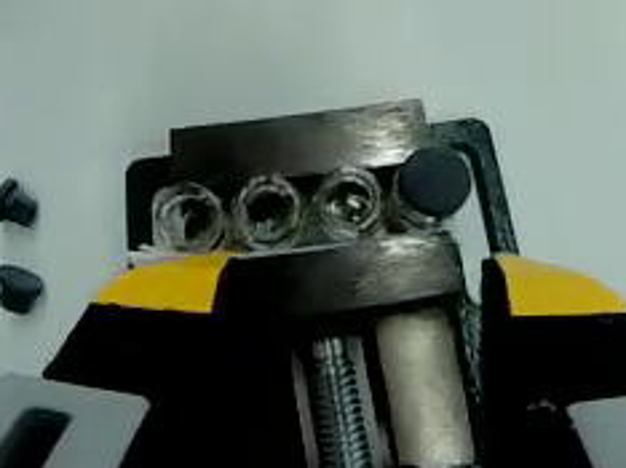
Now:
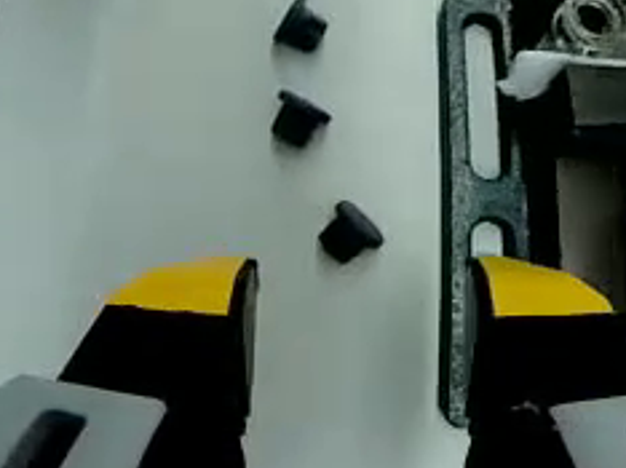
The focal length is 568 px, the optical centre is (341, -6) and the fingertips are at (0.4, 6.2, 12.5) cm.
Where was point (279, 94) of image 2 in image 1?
[0, 272]
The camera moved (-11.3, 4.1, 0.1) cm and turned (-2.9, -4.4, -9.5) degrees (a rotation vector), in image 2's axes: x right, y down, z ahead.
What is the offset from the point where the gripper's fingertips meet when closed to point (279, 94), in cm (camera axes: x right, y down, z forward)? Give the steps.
In image 1: (0, 272)
Lens distortion: too large to triangulate
Depth by eye ≈ 18.3 cm
Right of the camera = (x − centre x) × depth / focal length = (279 − 341) × 18.3 / 568 = -2.0 cm
Down from the camera = (y − centre y) × depth / focal length = (94 − (-6)) × 18.3 / 568 = 3.2 cm
Offset = (right, down, depth) − fingertips = (-2.0, 3.2, 18.3) − (0.4, 6.2, 12.5) = (-2.4, -3.0, 5.8) cm
Between the fingers? no
